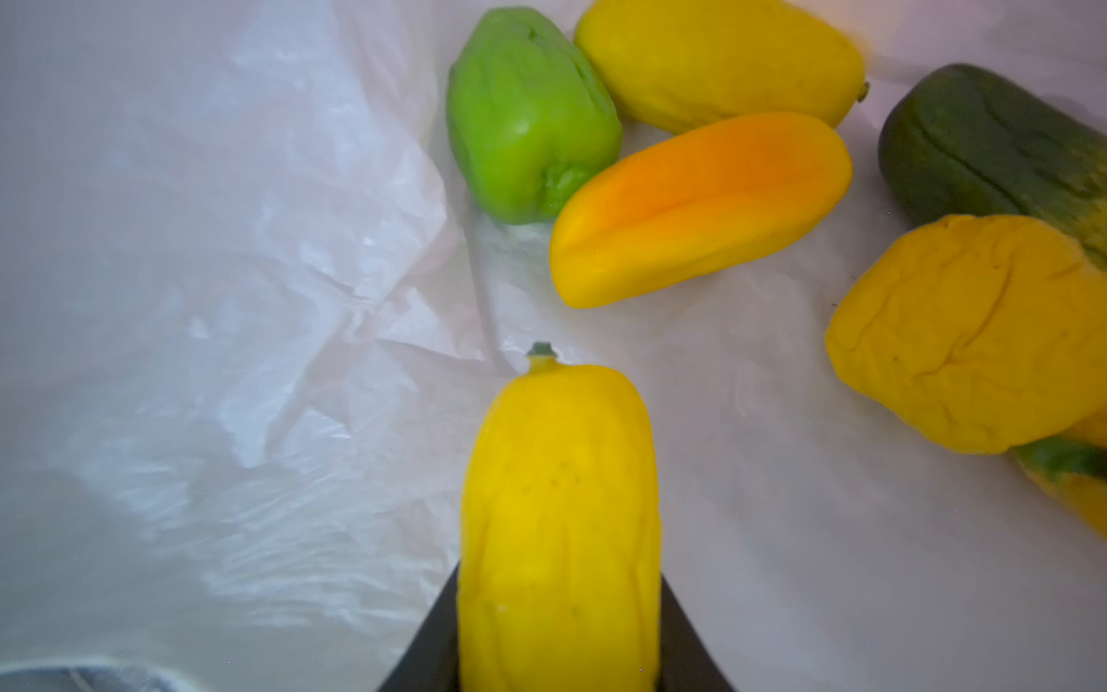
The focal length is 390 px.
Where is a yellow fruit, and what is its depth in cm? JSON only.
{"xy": [966, 333], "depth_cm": 11.7}
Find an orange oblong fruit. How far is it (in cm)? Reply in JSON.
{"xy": [724, 193], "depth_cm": 14.7}
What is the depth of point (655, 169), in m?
0.151
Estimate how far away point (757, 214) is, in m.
0.145
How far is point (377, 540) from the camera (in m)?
0.178
